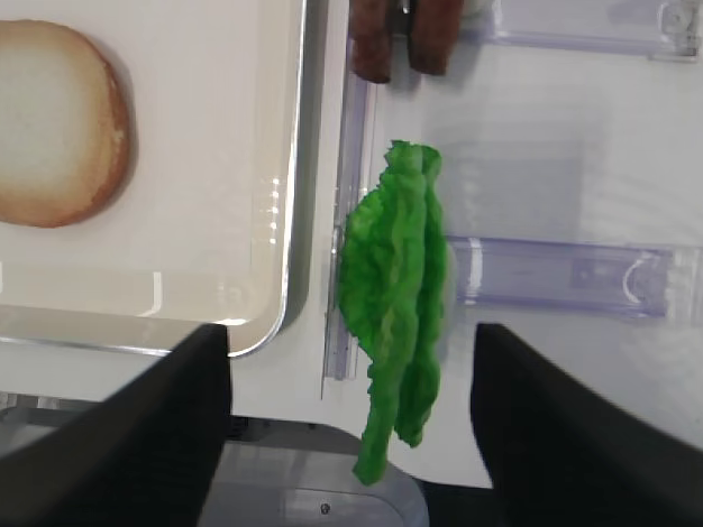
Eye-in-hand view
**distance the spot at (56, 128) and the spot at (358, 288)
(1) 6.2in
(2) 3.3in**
(1)

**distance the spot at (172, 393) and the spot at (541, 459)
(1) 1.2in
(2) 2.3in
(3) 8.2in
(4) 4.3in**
(2)

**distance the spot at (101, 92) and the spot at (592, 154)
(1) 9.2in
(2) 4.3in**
(1)

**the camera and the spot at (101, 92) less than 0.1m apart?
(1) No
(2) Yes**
(1)

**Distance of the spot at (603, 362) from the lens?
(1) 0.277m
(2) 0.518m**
(1)

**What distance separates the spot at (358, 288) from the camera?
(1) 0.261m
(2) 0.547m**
(1)

